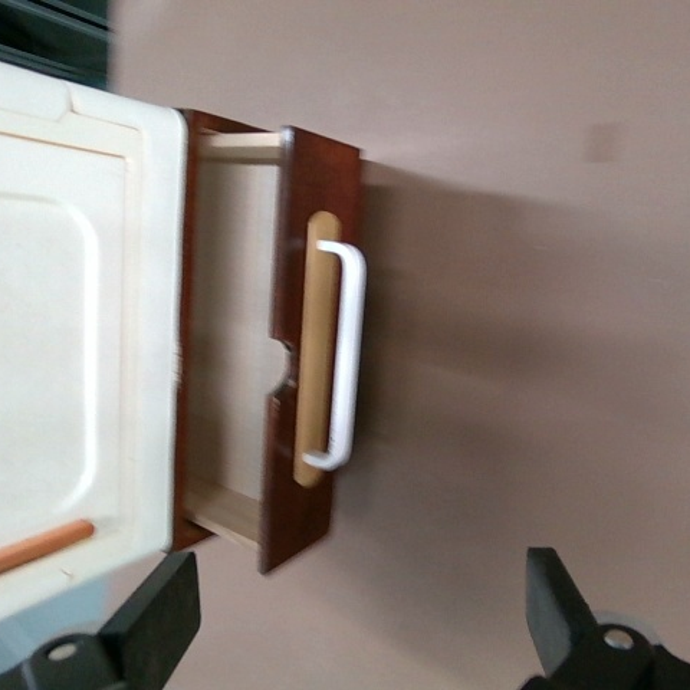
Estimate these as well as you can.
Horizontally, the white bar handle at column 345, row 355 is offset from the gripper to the left.
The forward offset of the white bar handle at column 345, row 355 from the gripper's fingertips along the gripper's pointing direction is 246 millimetres.
